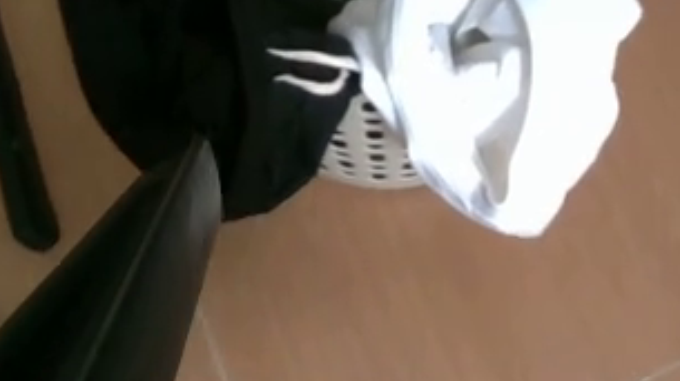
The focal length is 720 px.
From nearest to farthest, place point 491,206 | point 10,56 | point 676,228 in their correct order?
point 491,206
point 676,228
point 10,56

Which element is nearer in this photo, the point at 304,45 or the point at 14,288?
the point at 304,45

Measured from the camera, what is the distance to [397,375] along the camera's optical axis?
2.491 ft

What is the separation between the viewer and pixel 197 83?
51.8 cm

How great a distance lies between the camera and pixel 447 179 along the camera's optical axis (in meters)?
0.48

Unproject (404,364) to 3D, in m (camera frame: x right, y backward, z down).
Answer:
(0.070, -0.763, 0.184)

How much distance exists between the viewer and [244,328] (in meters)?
0.79

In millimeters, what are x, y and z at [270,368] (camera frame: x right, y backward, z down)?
(-70, -773, 187)

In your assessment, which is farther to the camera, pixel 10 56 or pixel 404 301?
pixel 10 56

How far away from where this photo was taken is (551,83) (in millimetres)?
459

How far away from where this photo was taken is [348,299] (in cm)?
78.8

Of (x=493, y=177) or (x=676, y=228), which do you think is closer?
(x=493, y=177)

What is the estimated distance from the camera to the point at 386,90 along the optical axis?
499mm

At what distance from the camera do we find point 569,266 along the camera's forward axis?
77.9 cm

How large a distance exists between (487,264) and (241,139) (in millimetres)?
404

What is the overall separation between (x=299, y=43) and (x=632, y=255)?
48.4 centimetres

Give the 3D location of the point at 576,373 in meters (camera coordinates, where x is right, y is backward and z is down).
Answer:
(0.251, -0.744, 0.195)

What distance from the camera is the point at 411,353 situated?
0.77 meters

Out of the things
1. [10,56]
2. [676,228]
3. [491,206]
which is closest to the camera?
[491,206]

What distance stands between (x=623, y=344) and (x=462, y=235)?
0.688ft

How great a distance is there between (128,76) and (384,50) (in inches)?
6.96

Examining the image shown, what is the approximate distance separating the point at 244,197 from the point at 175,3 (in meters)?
0.14

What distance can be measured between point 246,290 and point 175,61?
343 mm
